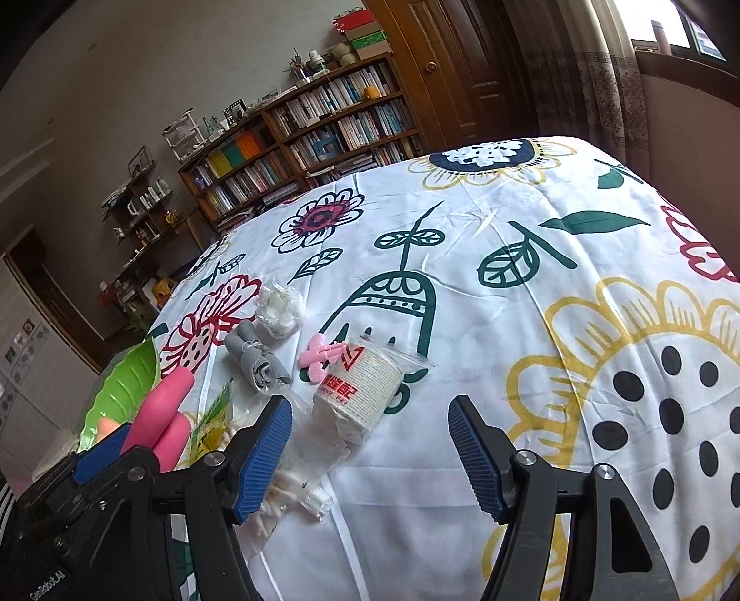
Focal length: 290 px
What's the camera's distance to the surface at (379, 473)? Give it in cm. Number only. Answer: 13.2
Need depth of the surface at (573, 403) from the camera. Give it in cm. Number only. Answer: 11.6
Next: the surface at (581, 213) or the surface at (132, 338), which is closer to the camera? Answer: surface at (581, 213)
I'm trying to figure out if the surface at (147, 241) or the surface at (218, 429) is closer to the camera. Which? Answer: surface at (218, 429)
